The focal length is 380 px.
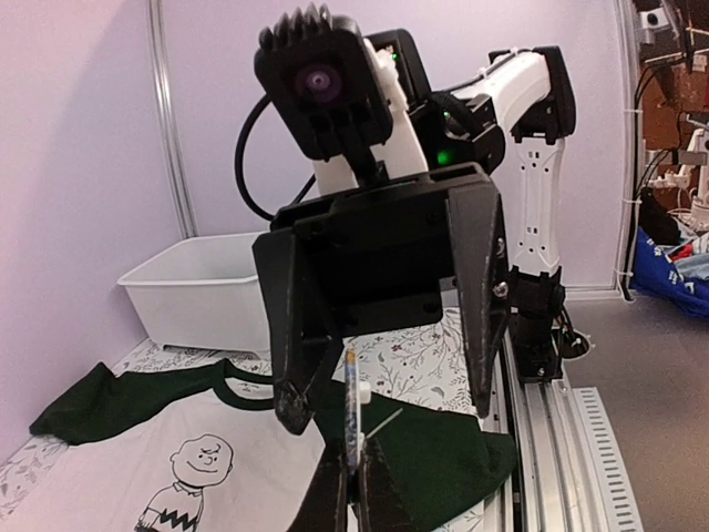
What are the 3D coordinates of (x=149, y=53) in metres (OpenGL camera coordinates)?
(-0.501, 0.510, -0.746)

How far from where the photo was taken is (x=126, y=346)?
0.70m

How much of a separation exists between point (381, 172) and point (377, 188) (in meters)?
0.01

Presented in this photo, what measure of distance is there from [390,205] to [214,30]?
84.1 centimetres

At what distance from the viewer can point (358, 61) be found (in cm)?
10.8

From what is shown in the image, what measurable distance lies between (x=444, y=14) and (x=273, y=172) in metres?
0.50

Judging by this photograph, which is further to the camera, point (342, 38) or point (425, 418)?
point (425, 418)

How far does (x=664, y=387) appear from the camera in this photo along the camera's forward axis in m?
0.40

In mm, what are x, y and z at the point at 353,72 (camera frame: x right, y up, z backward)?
(1, 60, -111)

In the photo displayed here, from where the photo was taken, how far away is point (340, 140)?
0.14m

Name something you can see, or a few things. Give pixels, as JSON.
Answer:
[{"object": "brooch", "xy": [355, 407]}]

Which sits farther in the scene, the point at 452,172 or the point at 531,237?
the point at 531,237

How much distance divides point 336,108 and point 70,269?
69.9 cm

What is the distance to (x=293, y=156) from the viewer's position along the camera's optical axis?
0.80 meters

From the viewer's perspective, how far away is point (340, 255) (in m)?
0.17

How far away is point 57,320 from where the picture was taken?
0.54 meters

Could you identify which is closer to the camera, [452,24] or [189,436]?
[189,436]

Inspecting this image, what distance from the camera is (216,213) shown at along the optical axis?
90.2 centimetres
